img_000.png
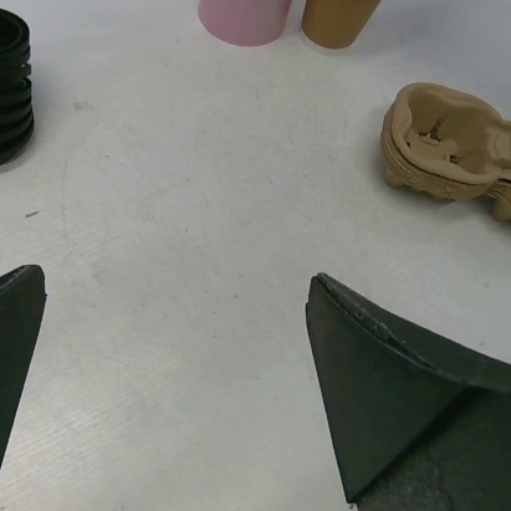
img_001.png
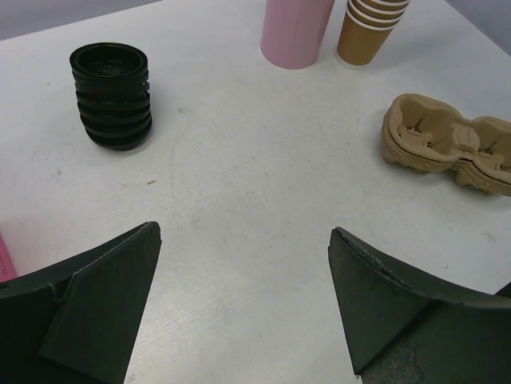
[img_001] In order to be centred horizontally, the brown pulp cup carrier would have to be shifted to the left.
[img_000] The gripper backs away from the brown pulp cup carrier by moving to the left.
